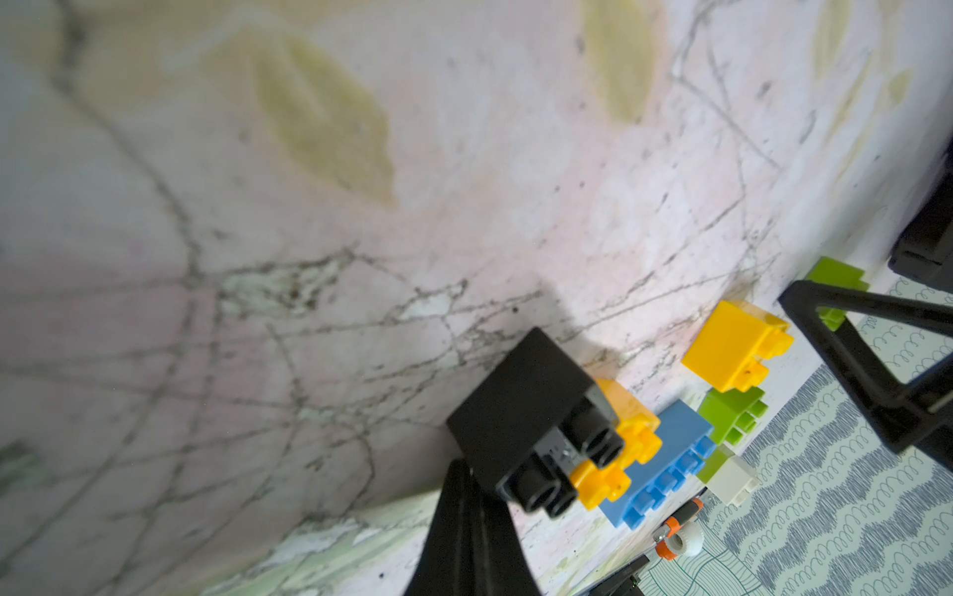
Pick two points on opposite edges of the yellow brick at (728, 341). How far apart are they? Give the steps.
Physical size ~ 2.8 cm
Opposite edges: (704, 325), (760, 362)
Size in the image = sqrt((760 - 704)**2 + (362 - 325)**2) = 67 px
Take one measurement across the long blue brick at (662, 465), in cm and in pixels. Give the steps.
Physical size ~ 6.5 cm
Opposite edges: (623, 521), (699, 415)
Size in the image = sqrt((699 - 623)**2 + (521 - 415)**2) = 130 px
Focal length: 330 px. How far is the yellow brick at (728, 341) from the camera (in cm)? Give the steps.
Distance from the camera = focal length * physical size / size in the image = 330 * 2.8 / 67 = 13.8 cm
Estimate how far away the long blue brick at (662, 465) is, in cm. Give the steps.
Distance from the camera = focal length * physical size / size in the image = 330 * 6.5 / 130 = 16.5 cm
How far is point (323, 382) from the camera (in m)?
0.06
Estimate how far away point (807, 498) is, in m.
0.58
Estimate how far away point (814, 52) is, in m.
0.09
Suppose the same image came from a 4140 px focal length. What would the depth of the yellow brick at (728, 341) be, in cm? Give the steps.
Distance from the camera = focal length * physical size / size in the image = 4140 * 2.8 / 67 = 173.0 cm
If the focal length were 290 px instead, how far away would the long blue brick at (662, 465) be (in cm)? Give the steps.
Distance from the camera = focal length * physical size / size in the image = 290 * 6.5 / 130 = 14.5 cm
